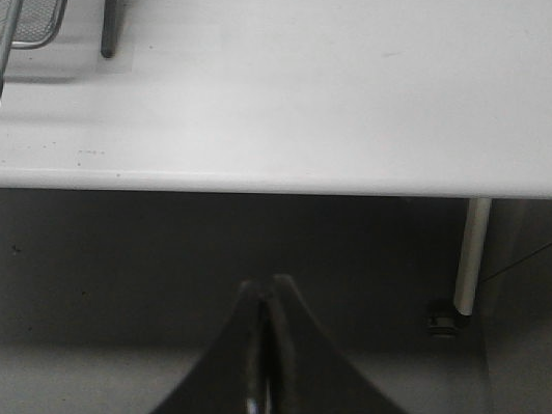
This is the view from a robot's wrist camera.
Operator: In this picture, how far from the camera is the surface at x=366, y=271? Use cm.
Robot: 113.5 cm
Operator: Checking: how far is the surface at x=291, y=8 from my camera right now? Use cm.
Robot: 45.5 cm
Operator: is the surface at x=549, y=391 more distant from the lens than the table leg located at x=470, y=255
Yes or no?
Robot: no
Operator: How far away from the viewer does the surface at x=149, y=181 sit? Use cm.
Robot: 39.4 cm
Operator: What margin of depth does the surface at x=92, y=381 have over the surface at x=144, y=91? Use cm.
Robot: 61.9 cm
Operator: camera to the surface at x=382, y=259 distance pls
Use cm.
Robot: 114.5 cm
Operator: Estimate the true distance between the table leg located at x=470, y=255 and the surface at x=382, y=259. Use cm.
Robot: 23.6 cm
